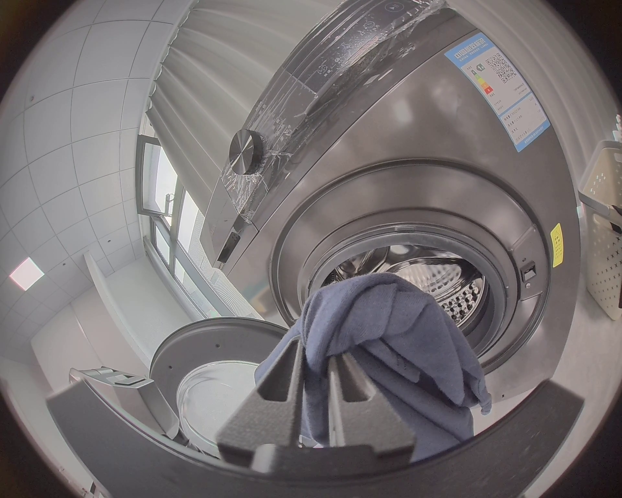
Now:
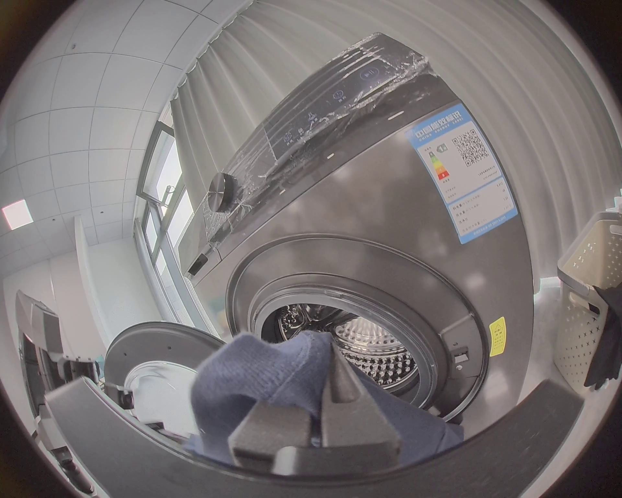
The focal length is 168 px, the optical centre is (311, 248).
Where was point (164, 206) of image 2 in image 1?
[168, 216]
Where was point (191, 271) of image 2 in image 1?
[222, 259]
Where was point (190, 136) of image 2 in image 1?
[177, 139]
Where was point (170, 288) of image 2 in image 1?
[194, 292]
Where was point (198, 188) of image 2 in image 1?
[199, 186]
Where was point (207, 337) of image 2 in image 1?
[256, 323]
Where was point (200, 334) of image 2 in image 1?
[248, 322]
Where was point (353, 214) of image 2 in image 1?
[417, 133]
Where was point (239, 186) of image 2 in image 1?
[268, 140]
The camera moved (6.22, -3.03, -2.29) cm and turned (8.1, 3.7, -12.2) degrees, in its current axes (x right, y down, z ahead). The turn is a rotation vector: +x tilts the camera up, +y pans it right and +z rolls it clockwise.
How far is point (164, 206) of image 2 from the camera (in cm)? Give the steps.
In image 1: (168, 216)
Lens distortion: too large to triangulate
Depth by eye ~ 196.2 cm
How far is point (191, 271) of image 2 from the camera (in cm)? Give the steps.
In image 1: (222, 259)
Lens distortion: too large to triangulate
Depth by eye ~ 35.2 cm
